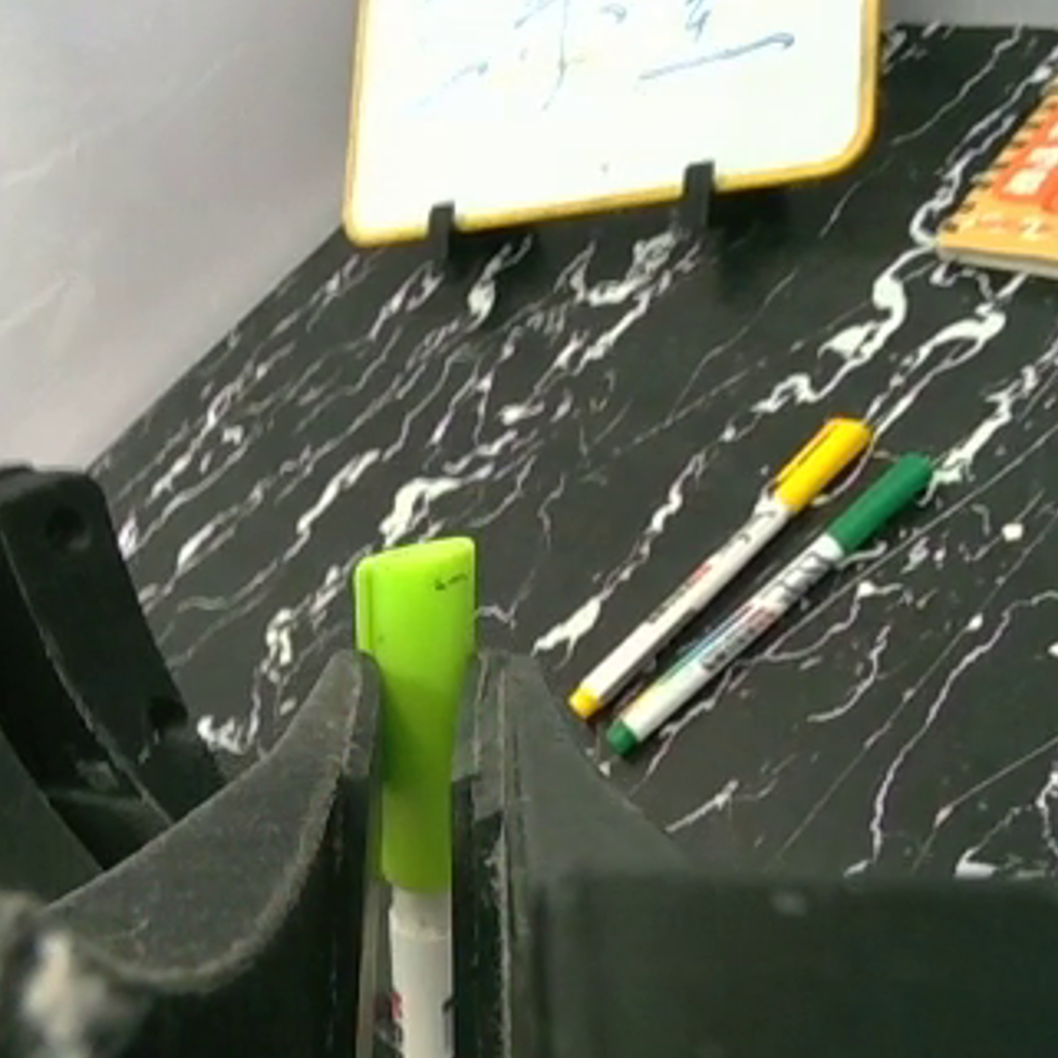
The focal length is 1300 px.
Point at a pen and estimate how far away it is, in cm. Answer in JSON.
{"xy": [904, 482], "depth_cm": 43.2}
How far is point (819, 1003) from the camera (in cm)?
3.2
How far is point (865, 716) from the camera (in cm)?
39.0
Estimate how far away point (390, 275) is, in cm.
72.2
